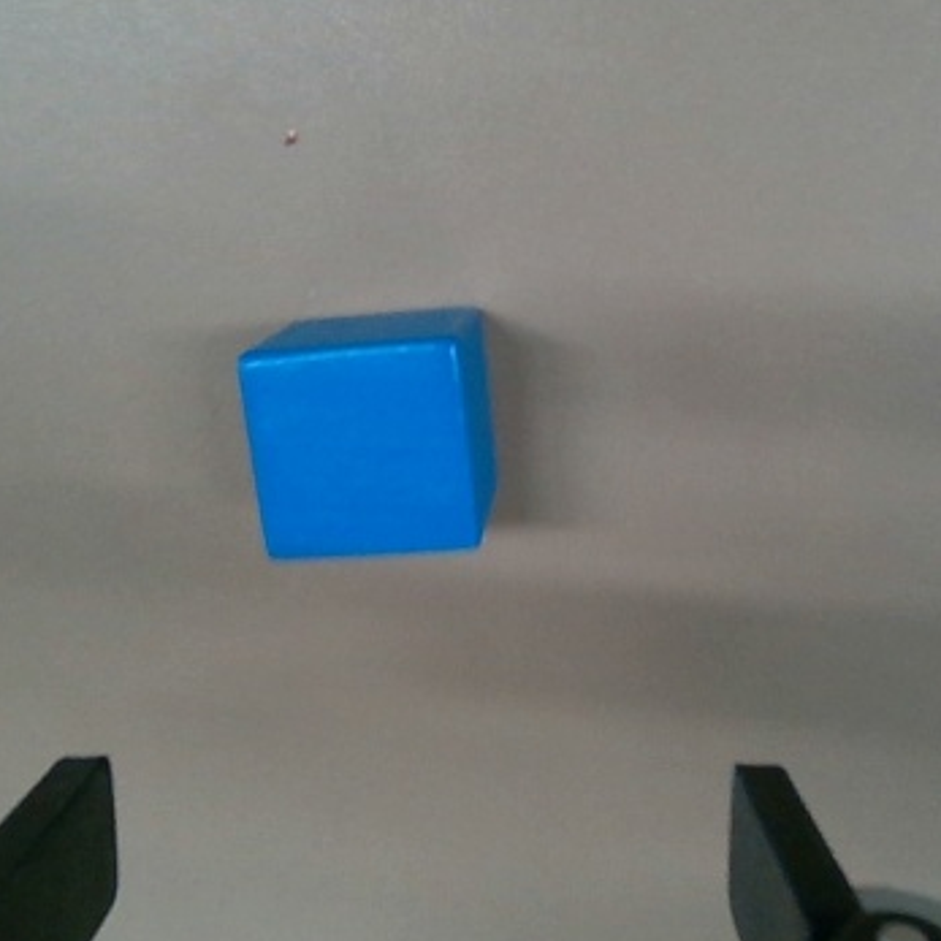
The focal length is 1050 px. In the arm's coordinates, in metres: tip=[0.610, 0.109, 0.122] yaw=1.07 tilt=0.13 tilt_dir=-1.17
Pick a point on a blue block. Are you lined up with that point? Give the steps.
Blue block: at (367, 410)
Where the gripper would land: (496, 526)
Gap right in the picture ≈ -0.024 m
Gap up in the picture ≈ 0.044 m
Picture right, in the arm's axes = (cos(yaw), sin(yaw)) = (cos(1.07), sin(1.07)) = (0.480, 0.877)
Picture up, in the arm's axes = (-sin(yaw), cos(yaw)) = (-0.877, 0.480)
Move = gap right * picture right + gap up * picture up = -0.024 * (0.480, 0.877) + 0.044 * (-0.877, 0.480) = (-0.050, 0.000) m
New position = tip + move = (0.610, 0.109) + (-0.050, 0.000) = (0.560, 0.109) m
Distance to move = sqrt((-0.050)^2 + 0.000^2) = 0.050 m
Lined up (within 0.02 m)? 0.050 >= 0.02, so no
